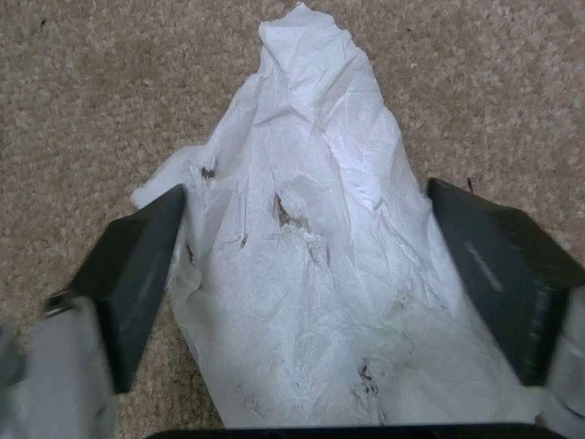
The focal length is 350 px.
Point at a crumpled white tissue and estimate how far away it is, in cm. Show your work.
Position in the image: (312, 238)
Opposite edges: (183, 334), (431, 205)
Size in pixels = √((431 − 183)² + (334 − 205)²) = 280 px
Actual size ≈ 9.4 cm
Depth = focal length × actual size ÷ size in pixels = 350 × 9.4 ÷ 280 = 11.8 cm
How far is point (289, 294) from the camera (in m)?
0.116
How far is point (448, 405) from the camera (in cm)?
10.6
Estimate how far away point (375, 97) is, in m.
0.128
